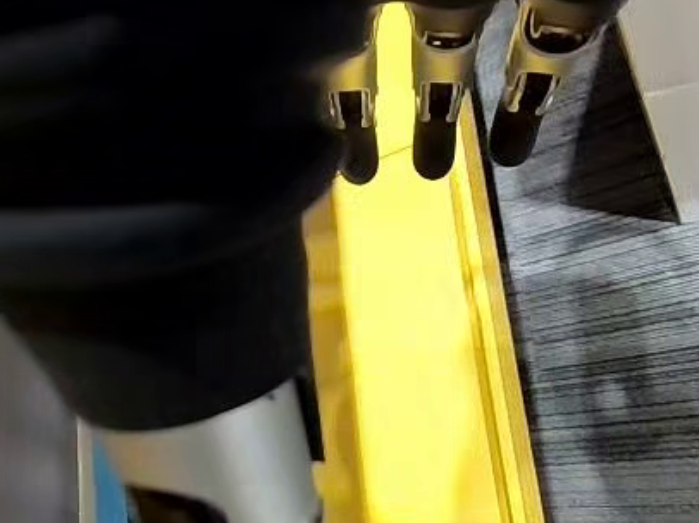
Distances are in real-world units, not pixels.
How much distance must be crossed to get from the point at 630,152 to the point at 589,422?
11.45 inches

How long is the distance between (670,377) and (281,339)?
53.4cm

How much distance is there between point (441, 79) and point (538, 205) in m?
0.49

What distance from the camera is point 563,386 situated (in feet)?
1.80

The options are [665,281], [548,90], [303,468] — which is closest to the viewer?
[303,468]

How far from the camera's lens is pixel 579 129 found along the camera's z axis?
21.89 inches

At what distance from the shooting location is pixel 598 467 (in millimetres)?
519

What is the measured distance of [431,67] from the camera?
12.8 centimetres

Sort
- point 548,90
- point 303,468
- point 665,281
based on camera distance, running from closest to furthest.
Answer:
1. point 303,468
2. point 548,90
3. point 665,281

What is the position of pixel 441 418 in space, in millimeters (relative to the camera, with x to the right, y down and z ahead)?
(73, 125, 407)

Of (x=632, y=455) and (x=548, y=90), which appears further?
(x=632, y=455)

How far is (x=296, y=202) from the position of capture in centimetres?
6.3

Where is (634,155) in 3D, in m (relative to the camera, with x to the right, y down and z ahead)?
(0.300, -0.112, 0.517)

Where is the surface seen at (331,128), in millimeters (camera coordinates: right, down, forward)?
(-2, -17, 65)

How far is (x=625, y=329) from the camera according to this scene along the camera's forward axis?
0.51 m

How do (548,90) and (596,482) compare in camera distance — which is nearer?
(548,90)

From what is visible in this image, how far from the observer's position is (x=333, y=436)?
48.0 cm

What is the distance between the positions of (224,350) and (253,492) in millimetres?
26

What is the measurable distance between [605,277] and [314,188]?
0.54 meters

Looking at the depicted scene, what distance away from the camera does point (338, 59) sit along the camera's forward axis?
0.06 metres

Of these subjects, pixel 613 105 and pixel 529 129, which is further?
pixel 613 105

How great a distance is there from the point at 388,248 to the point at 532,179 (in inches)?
9.44

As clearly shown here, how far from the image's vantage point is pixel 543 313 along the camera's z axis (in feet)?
1.86
